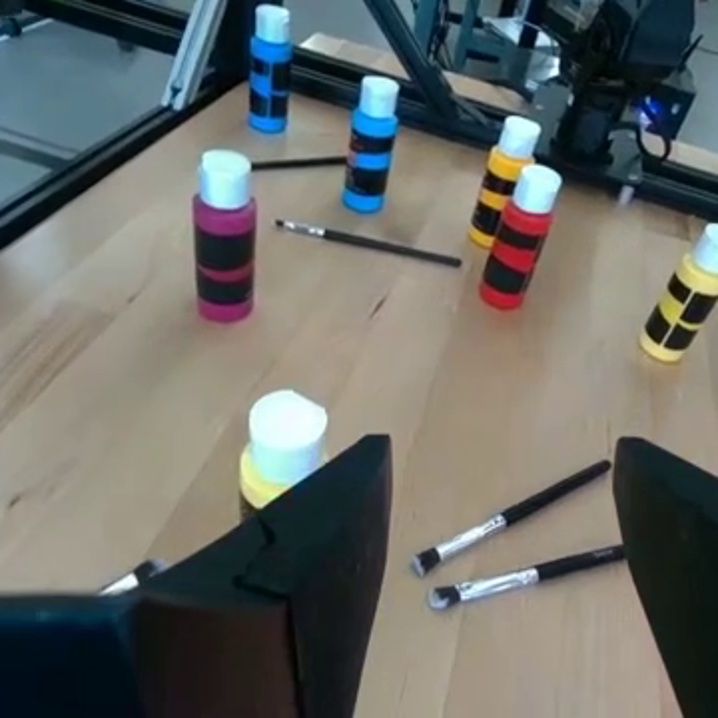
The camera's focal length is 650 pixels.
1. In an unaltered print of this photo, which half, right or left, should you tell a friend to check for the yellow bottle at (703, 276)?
Right.
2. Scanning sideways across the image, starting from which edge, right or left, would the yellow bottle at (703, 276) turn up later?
Left.
